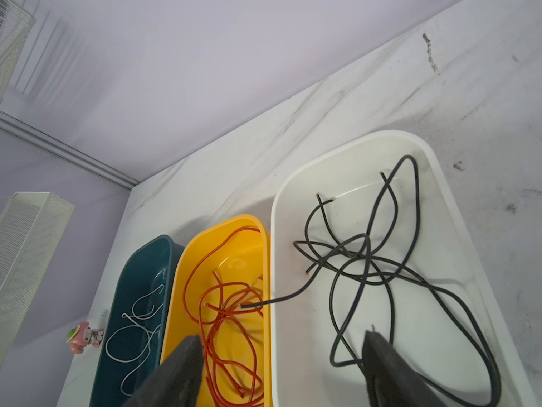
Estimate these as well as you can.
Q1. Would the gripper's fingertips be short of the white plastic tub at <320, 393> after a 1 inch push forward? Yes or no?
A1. Yes.

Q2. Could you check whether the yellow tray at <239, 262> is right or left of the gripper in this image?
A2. left

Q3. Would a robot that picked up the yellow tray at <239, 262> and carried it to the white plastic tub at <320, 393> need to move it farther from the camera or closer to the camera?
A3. closer

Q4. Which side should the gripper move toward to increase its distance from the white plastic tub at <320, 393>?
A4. left

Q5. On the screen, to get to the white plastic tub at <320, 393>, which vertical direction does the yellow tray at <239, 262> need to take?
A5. down

